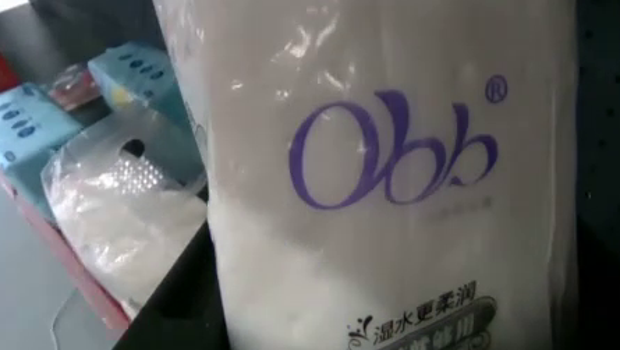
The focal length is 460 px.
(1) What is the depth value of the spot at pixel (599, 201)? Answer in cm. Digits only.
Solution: 34.2
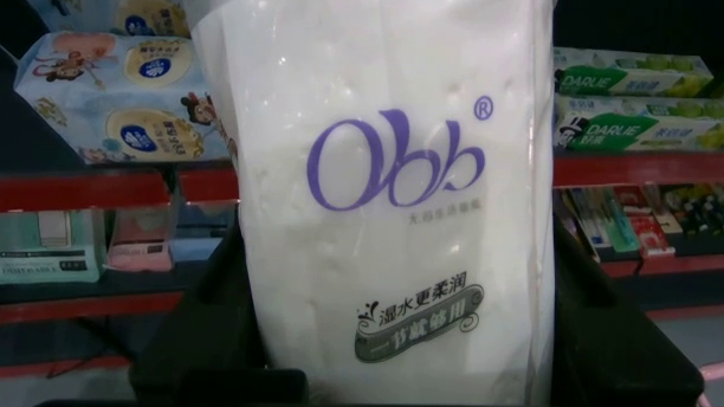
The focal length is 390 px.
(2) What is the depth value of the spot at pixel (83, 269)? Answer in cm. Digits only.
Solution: 72.1
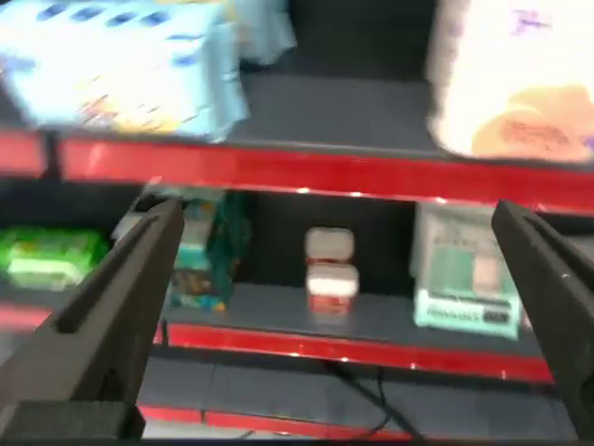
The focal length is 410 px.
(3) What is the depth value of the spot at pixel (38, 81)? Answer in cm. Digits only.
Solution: 37.1
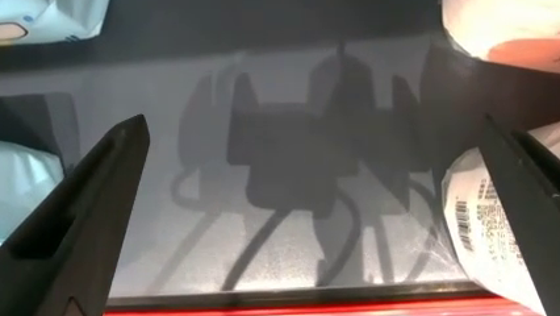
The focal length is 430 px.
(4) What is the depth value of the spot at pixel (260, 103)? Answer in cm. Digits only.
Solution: 23.7
